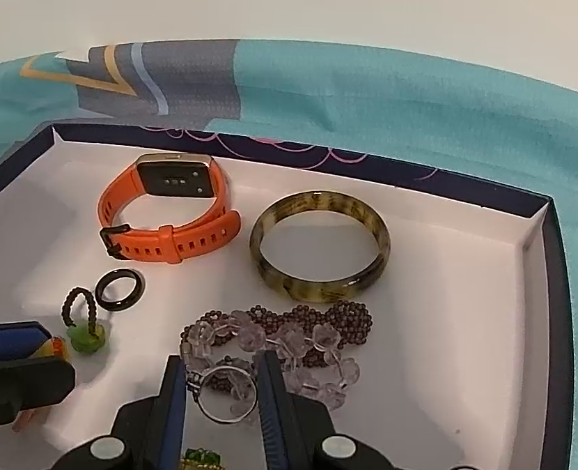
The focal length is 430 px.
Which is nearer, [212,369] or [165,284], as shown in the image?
[212,369]

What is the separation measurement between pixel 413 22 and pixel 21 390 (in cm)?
28.4

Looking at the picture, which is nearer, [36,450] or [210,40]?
[36,450]

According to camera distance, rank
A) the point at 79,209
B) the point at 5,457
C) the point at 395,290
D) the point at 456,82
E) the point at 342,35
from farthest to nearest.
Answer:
the point at 342,35
the point at 456,82
the point at 79,209
the point at 395,290
the point at 5,457

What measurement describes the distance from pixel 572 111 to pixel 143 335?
277 mm

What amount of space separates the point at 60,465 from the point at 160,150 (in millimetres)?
197

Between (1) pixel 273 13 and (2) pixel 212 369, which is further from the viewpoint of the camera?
(1) pixel 273 13

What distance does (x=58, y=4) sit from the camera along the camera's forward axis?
0.308 m

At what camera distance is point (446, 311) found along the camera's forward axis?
6.48 inches

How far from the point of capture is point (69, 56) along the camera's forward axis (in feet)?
1.080

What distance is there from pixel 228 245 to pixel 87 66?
249 mm

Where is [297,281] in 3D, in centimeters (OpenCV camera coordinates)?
(0.3, 1.8, 16.8)

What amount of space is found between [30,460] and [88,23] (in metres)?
0.348

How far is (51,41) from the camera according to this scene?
13.36 inches

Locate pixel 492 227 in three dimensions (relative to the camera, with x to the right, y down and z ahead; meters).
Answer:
(0.097, -0.005, 0.186)

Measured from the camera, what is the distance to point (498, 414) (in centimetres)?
13.1

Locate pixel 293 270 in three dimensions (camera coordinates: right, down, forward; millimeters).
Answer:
(2, 15, 183)

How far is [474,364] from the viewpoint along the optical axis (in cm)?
14.6

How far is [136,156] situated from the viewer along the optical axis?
0.790 ft

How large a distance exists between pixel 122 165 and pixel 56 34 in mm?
209

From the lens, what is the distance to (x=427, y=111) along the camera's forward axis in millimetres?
258

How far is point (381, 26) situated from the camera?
254mm

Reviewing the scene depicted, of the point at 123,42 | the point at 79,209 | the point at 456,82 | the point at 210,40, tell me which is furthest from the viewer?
the point at 123,42
